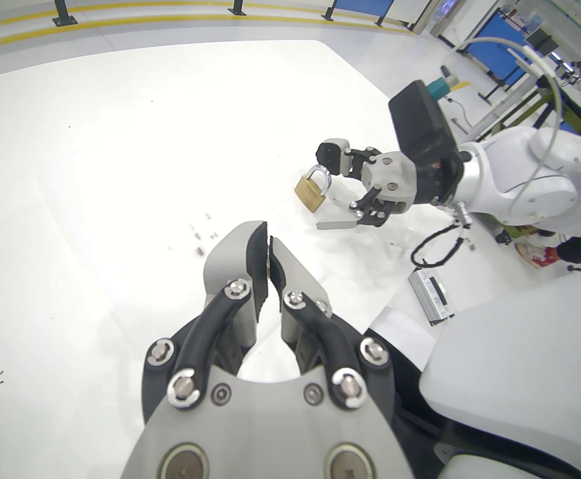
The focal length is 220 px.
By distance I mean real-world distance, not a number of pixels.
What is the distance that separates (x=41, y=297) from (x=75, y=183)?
5.06 inches

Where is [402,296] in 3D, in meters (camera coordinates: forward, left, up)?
(1.083, -0.647, -0.276)

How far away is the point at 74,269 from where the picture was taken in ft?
0.650

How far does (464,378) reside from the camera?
18.9 centimetres

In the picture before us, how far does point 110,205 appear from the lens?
234 mm

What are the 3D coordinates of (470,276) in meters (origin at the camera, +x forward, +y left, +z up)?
(1.362, -1.287, -0.220)

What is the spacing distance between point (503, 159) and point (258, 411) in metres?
0.313

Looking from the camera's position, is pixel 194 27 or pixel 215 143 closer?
pixel 215 143

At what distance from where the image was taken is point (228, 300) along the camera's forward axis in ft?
0.271

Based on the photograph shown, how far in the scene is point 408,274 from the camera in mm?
318

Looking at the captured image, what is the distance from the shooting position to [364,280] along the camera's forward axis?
0.289 m

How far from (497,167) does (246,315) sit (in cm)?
29.6

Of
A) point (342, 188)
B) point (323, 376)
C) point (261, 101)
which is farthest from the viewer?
point (261, 101)

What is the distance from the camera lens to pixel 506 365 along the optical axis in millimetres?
165

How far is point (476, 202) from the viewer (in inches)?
8.96

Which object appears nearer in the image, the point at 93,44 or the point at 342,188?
the point at 342,188

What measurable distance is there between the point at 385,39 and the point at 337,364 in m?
4.365

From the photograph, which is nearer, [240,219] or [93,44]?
[240,219]

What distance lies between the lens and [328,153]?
295 mm

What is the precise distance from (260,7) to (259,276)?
121.97 inches

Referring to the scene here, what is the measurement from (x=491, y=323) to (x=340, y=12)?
163.73 inches

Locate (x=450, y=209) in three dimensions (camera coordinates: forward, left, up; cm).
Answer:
(24.9, -20.7, 3.9)

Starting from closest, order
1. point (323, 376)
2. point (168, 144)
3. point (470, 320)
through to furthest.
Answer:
point (323, 376) → point (470, 320) → point (168, 144)
